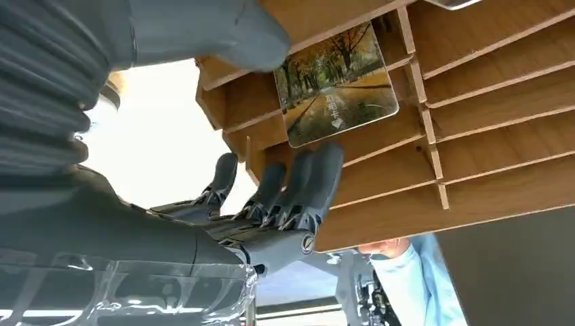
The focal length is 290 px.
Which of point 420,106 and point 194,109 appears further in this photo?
point 194,109

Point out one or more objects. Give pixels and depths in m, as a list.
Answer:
- card [338,85]: 0.145 m

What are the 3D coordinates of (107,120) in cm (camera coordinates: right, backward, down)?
(-16.1, -26.0, -4.0)

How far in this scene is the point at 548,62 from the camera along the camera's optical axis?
0.417 feet

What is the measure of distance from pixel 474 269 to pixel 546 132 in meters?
0.136

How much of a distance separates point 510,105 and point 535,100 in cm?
1.0

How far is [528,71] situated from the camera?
12.9 cm

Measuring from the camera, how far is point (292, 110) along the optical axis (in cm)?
15.1

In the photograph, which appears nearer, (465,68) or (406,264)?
(465,68)

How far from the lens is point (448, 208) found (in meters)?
0.187

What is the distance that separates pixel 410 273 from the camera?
2.436 ft

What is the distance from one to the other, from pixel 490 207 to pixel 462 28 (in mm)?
106

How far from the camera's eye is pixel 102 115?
251 mm

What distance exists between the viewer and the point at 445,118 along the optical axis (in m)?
0.159

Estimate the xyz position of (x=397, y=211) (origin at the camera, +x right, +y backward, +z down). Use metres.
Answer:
(0.075, -0.201, 0.032)

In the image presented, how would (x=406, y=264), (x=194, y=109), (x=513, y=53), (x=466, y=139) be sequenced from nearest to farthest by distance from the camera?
(x=513, y=53) → (x=466, y=139) → (x=194, y=109) → (x=406, y=264)

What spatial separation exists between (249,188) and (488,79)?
13.36 inches

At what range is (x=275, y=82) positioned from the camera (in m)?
0.160
